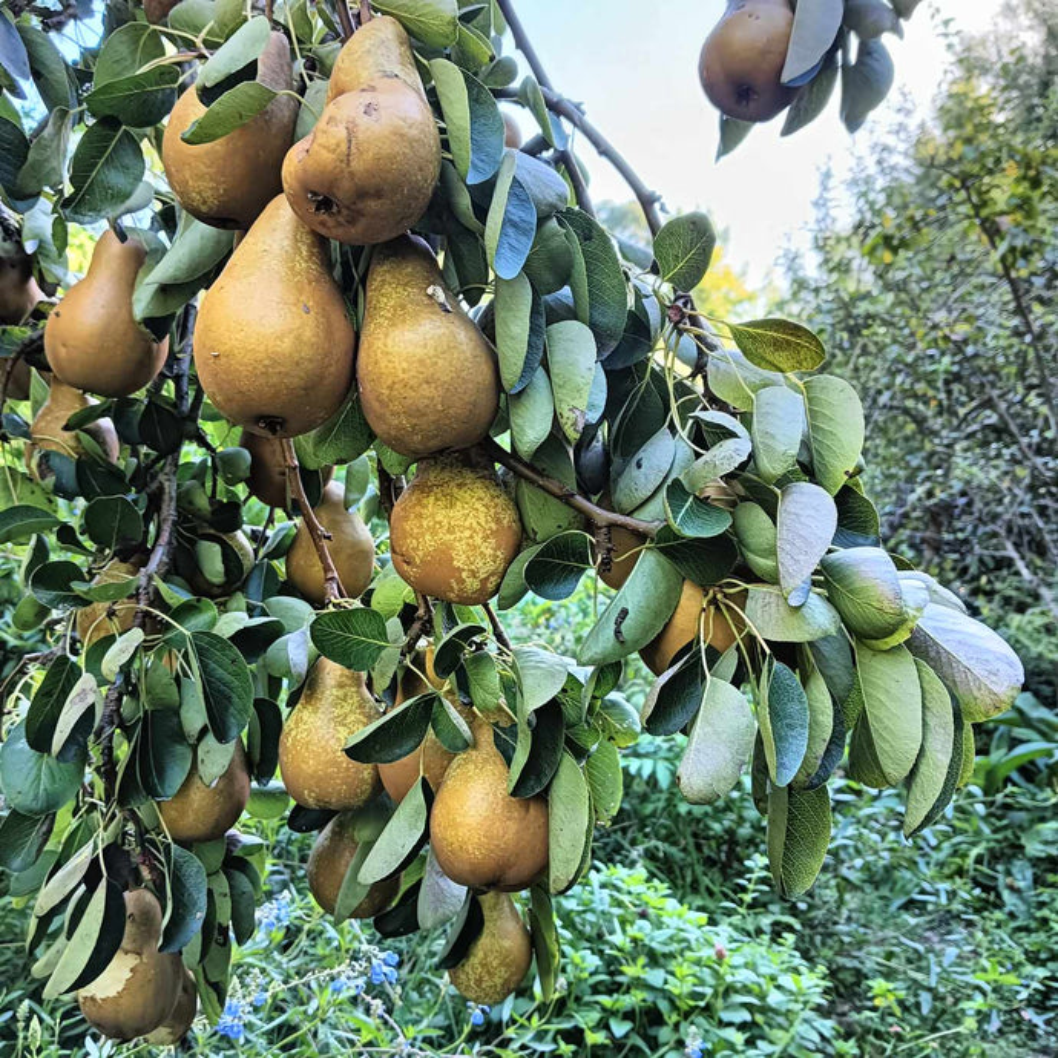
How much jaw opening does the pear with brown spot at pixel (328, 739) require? 6.1cm
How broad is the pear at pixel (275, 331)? 7.5cm
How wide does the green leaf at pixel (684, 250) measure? 3.2cm
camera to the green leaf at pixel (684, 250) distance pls 73.5cm
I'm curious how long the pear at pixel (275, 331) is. 11.3cm
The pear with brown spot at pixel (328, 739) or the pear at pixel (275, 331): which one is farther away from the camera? the pear with brown spot
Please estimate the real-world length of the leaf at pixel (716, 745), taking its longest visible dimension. 5.6cm
